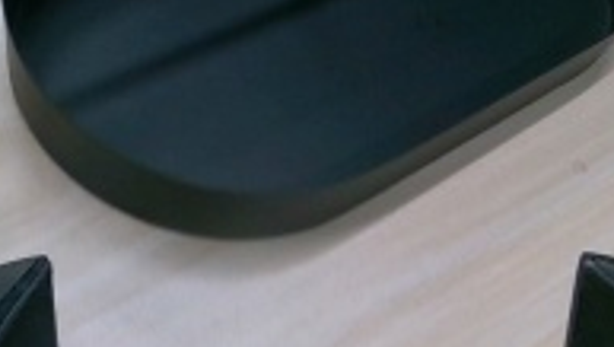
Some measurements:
**In this photo, does the black oval tray @ [208, 198] lie less than 0.08 m from the point the shot was taken from? If it isn't there, say "N/A".**
No.

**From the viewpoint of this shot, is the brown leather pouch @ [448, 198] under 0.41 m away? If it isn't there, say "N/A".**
N/A

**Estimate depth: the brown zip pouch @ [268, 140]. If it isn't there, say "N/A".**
N/A

**Q: distance between the point at [443, 329] and the point at [421, 304]?**
0.011 m.

